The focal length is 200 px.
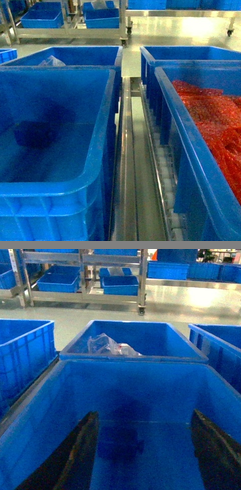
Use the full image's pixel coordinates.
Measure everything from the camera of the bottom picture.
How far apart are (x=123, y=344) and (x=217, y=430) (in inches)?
28.11

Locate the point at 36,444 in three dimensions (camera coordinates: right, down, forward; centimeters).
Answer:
(-11.7, 10.4, 28.0)

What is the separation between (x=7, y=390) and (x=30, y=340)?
0.202m

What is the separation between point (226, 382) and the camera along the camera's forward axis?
0.361m

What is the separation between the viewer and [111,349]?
678 millimetres

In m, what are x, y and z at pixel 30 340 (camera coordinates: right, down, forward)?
(-0.303, -0.097, 0.684)

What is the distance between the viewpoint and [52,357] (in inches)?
35.30

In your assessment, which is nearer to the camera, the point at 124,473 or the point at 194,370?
the point at 124,473

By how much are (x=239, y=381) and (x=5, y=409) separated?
61.6 cm

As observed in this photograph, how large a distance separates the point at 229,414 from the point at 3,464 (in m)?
0.326

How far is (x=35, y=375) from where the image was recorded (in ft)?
2.398

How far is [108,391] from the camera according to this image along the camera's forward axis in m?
0.472

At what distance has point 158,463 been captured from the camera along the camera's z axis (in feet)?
1.270

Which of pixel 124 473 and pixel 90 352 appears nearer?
pixel 124 473

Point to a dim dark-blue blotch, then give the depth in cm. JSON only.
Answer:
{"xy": [118, 442], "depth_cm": 43.4}

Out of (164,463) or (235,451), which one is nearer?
(235,451)

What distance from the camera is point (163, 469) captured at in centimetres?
37.6

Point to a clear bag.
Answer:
(108, 345)

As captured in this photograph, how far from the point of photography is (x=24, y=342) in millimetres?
648
